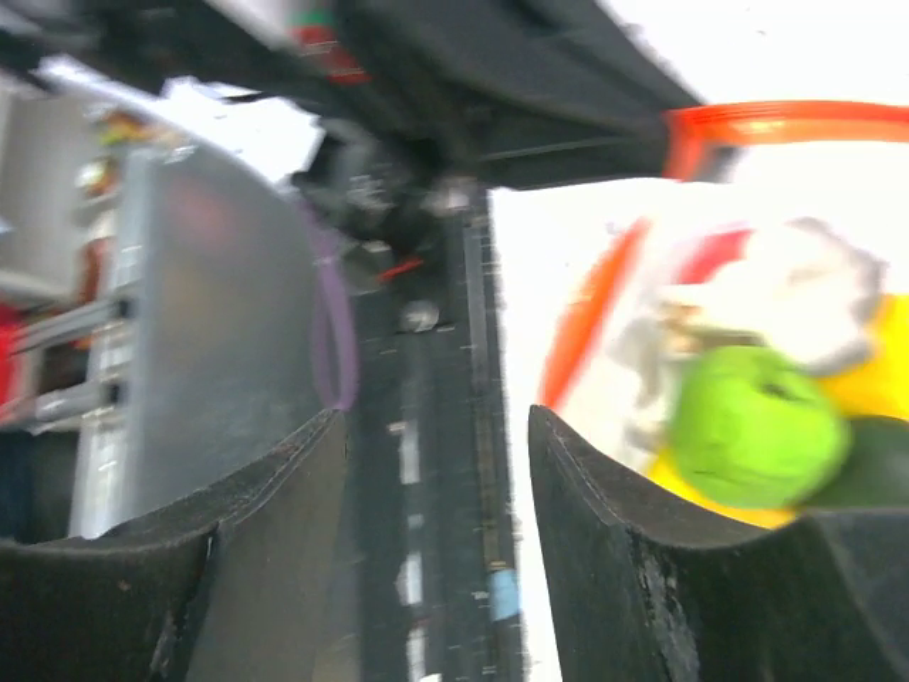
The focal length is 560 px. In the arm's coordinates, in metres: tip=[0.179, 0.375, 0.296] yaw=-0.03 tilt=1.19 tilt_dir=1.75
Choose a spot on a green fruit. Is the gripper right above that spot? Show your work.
Green fruit: pixel (759, 439)
Spot straight below the gripper: (642, 465)
Gap right in the image ≈ 0.076 m
Gap up in the image ≈ 0.000 m
Image right, in the arm's axes = (cos(yaw), sin(yaw)) = (cos(-0.03), sin(-0.03)) = (1.000, -0.030)
Image up, in the arm's axes = (-sin(yaw), cos(yaw)) = (0.030, 1.000)
Move = gap right × image right + gap up × image up = 0.076 × (1.000, -0.030) + 0.000 × (0.030, 1.000) = (0.076, -0.002) m
Goal = tip + move = (0.179, 0.375) + (0.076, -0.002) = (0.255, 0.373) m
Length of the move = √(0.076² + (-0.002)²) = 0.076 m
Lined up (within 0.02 m)? 0.076 ≥ 0.02, so no
